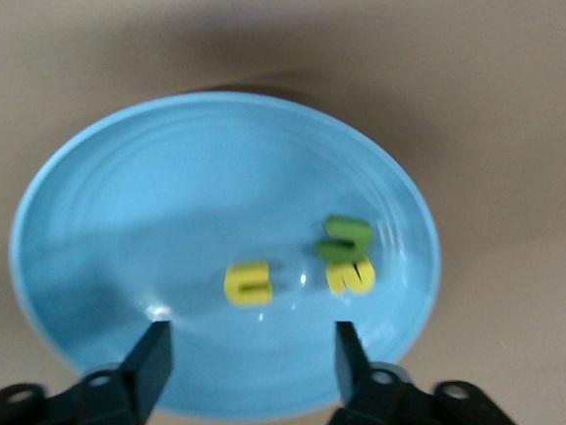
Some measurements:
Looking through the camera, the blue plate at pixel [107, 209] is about 17.9 centimetres away.
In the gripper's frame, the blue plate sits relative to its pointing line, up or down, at 5.3 centimetres up.
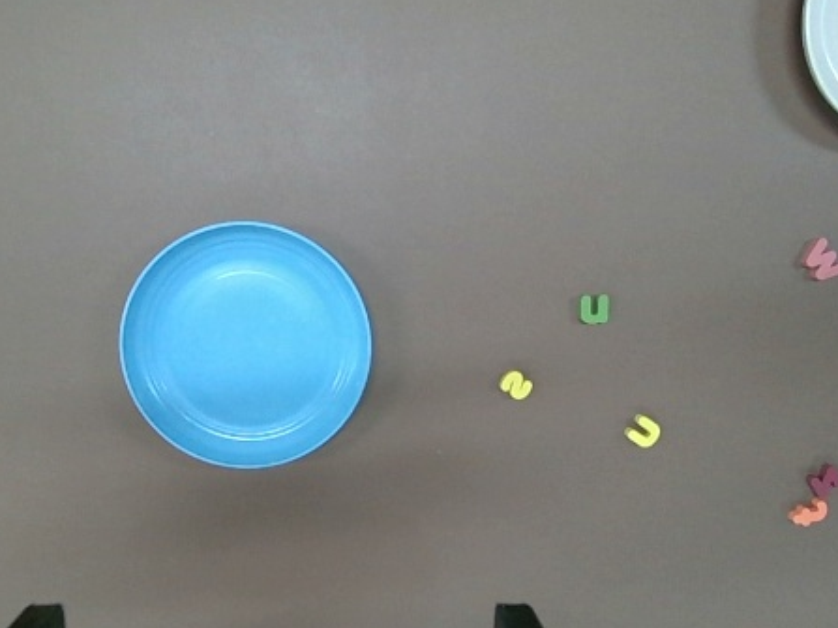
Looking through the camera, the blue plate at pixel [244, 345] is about 59.2 centimetres away.
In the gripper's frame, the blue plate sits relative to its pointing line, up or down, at 2.4 centimetres up.
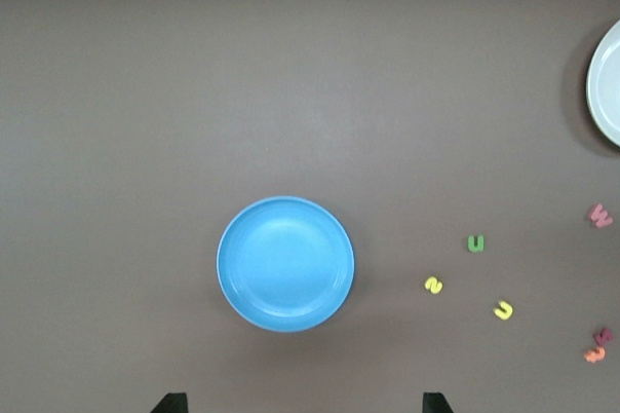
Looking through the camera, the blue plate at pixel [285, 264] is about 59.4 centimetres away.
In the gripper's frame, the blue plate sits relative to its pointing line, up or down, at 0.4 centimetres up.
